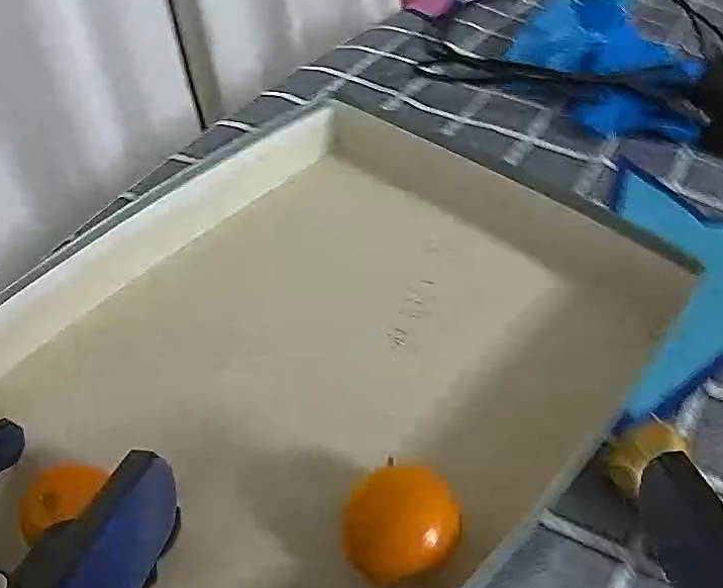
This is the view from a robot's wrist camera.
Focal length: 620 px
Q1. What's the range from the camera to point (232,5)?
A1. 704 millimetres

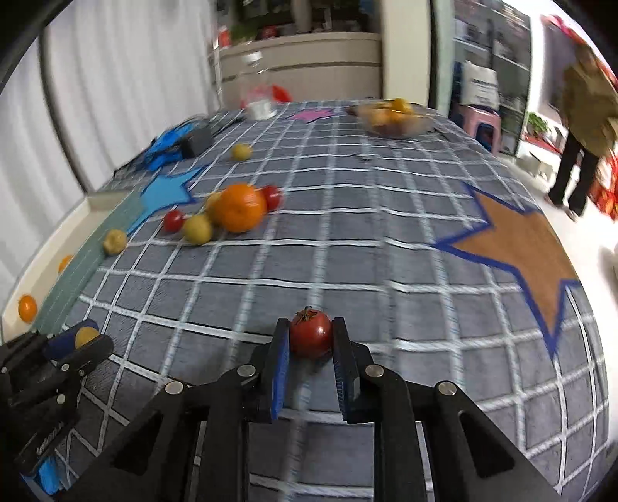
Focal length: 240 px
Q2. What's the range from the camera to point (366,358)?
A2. 84 millimetres

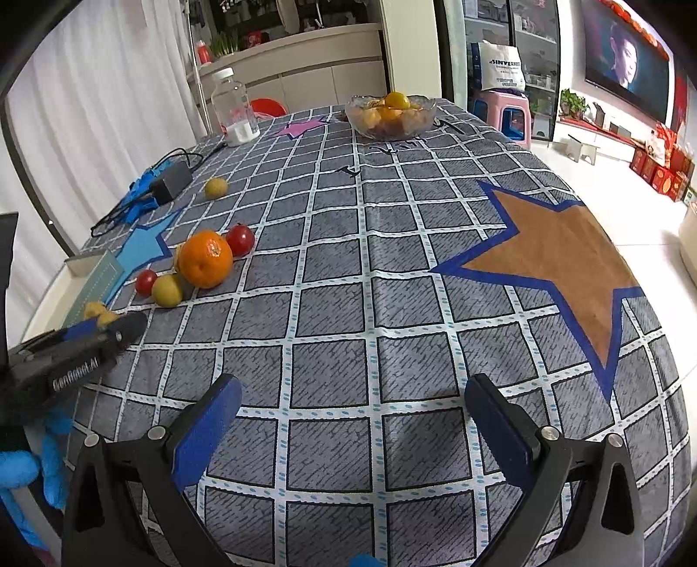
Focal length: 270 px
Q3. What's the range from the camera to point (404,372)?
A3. 120 millimetres

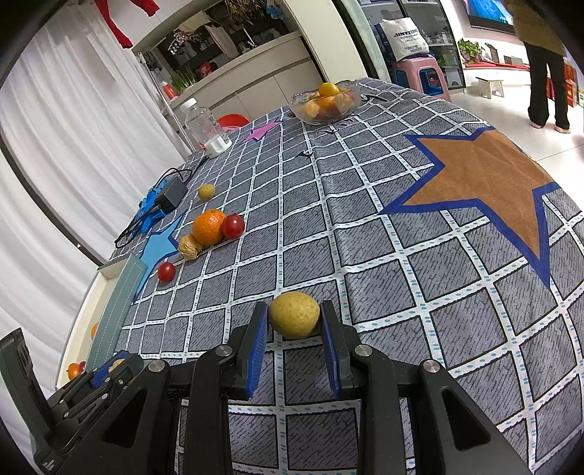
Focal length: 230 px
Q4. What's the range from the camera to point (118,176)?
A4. 790 millimetres

